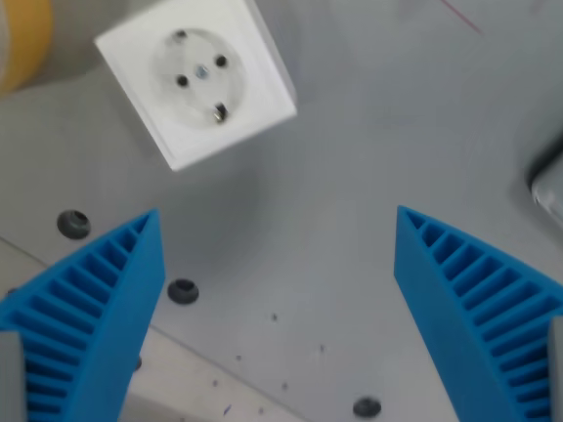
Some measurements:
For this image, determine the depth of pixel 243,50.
About 0.237 m.

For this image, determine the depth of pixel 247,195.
About 0.315 m.

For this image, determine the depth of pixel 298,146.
About 0.304 m.

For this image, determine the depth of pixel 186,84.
About 0.259 m.

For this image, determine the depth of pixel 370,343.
About 0.355 m.

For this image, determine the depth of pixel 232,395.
About 0.370 m.

